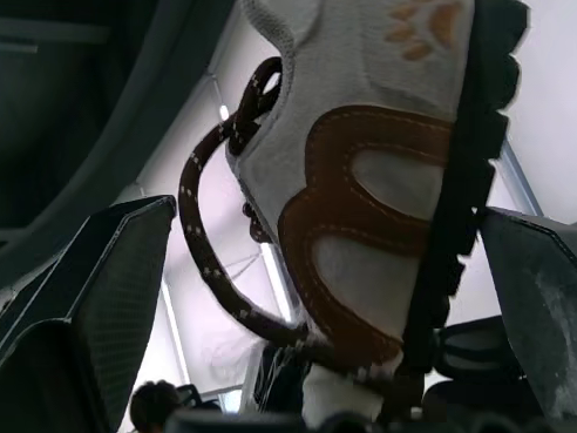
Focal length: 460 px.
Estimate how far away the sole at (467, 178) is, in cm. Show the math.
Physical size ~ 1.1 cm
Opposite edges: (445, 174), (492, 184)
Apparent size = sqrt((492 - 445)**2 + (184 - 174)**2) = 48 px
Depth = focal length * physical size / apparent size = 460 * 1.1 / 48 = 10.5 cm
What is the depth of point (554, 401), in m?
0.07
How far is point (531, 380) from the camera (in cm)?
8.0
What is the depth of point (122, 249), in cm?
7.8
